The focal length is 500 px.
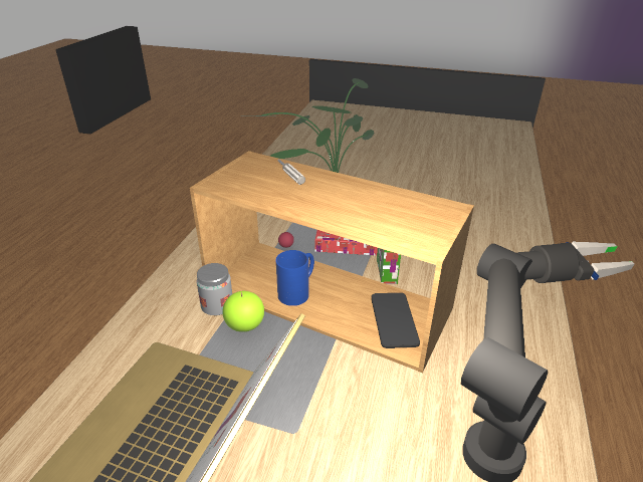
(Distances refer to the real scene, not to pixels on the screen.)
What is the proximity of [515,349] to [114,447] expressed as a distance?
618 millimetres

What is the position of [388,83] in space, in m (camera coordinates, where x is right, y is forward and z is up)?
(0.278, 2.066, 0.653)

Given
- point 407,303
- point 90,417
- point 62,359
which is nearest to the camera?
point 90,417

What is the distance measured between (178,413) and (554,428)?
0.627m

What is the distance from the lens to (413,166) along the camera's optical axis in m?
1.648

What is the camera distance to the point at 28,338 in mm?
1913

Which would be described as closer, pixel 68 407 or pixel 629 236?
pixel 68 407

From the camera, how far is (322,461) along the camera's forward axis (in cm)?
77.4

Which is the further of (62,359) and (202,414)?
(62,359)

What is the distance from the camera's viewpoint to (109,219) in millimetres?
2635

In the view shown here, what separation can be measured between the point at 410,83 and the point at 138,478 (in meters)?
1.762

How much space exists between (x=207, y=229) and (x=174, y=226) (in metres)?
1.623

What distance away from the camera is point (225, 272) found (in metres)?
1.014

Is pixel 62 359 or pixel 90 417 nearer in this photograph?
pixel 90 417

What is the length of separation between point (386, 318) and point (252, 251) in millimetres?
390

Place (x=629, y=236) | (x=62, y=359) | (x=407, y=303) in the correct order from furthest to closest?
(x=629, y=236) → (x=62, y=359) → (x=407, y=303)

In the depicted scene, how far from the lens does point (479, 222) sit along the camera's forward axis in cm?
136.0

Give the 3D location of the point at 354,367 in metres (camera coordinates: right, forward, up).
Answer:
(0.061, 0.933, -0.237)

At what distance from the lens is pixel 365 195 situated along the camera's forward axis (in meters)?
0.954

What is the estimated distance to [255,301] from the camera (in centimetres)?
97.9

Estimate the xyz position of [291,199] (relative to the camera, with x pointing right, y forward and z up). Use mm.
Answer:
(-56, 939, 79)

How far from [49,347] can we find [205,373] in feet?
4.200

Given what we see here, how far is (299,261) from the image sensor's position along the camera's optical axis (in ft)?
3.510
